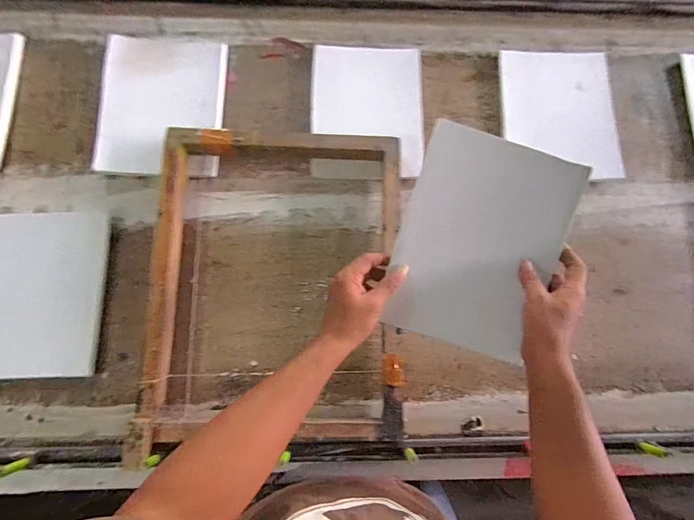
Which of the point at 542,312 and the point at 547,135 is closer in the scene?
the point at 542,312

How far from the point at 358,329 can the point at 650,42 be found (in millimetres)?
826

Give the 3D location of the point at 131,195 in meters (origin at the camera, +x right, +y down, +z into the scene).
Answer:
(-0.371, -0.109, 0.684)

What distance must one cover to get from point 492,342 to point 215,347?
1.434 ft

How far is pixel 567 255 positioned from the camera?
1.570ft

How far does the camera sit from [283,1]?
74.7 cm

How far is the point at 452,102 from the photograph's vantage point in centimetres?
73.4

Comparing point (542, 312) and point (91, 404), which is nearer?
point (542, 312)

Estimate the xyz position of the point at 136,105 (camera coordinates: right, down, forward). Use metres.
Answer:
(-0.362, -0.265, 0.691)

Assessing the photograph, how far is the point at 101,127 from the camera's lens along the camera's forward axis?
68.1 cm

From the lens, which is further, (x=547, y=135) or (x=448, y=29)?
(x=448, y=29)

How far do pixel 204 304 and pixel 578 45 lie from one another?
0.87m

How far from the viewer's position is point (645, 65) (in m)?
0.74

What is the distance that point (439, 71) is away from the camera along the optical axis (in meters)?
0.74

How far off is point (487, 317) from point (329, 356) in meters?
0.23

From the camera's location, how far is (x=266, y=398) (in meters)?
0.40

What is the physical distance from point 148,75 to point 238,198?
0.837 feet

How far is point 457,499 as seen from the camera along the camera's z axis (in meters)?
0.82

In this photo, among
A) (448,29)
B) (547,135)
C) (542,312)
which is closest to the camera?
(542,312)

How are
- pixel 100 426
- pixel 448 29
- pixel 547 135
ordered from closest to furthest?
pixel 100 426
pixel 547 135
pixel 448 29

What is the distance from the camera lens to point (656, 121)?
709mm

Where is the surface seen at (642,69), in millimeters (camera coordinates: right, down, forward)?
(582, -373, 742)

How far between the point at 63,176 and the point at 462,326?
710 mm
